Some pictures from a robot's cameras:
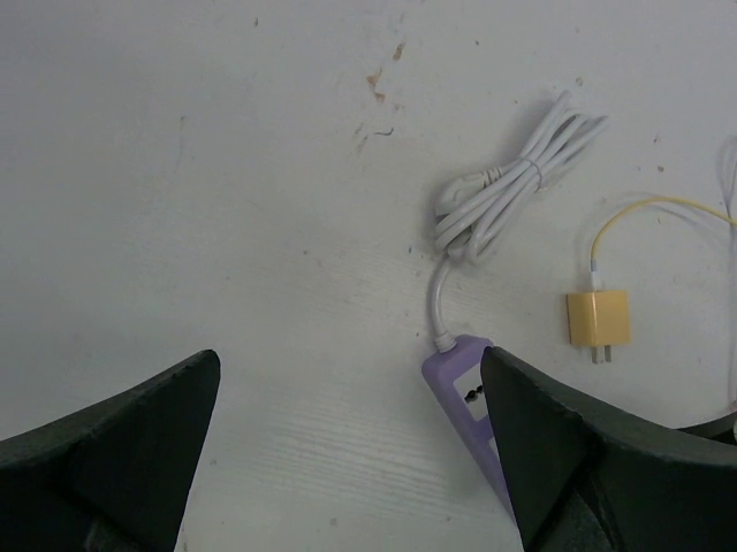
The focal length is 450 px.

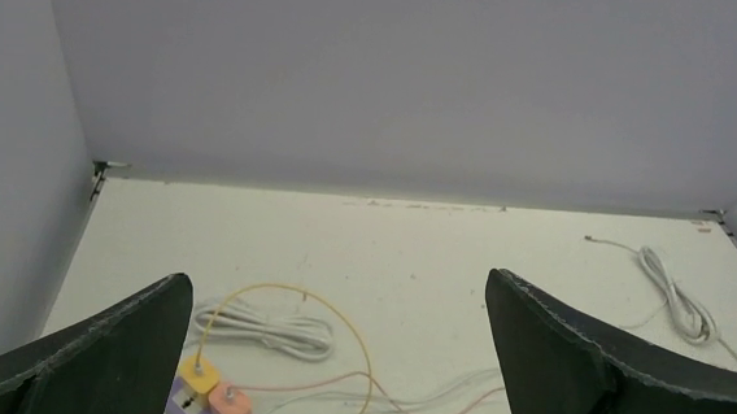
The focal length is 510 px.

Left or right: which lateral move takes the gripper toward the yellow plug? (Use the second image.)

left

